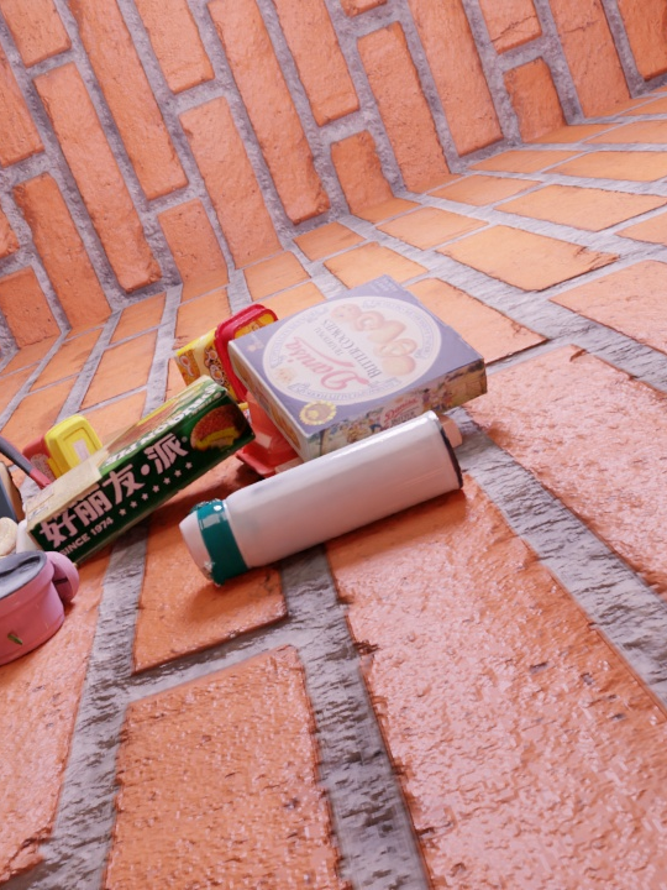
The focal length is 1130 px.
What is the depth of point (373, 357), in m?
1.041
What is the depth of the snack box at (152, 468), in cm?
115.0
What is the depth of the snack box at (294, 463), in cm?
103.6
